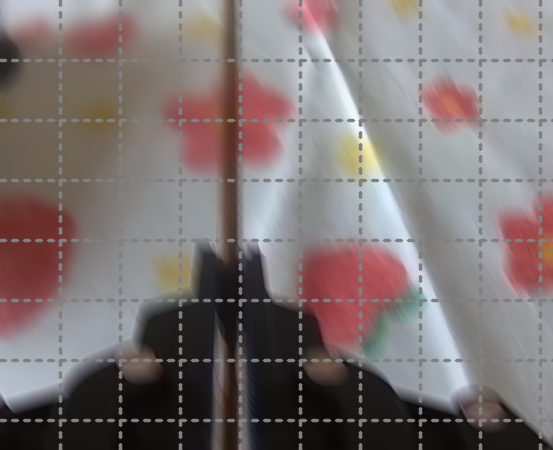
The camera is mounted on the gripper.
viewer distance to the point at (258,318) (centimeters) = 10
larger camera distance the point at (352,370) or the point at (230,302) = point at (230,302)
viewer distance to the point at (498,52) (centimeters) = 28
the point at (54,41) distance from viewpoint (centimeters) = 32
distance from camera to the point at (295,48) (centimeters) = 29
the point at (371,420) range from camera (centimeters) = 7
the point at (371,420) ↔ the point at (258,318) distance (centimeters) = 3
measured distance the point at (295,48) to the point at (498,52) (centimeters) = 13
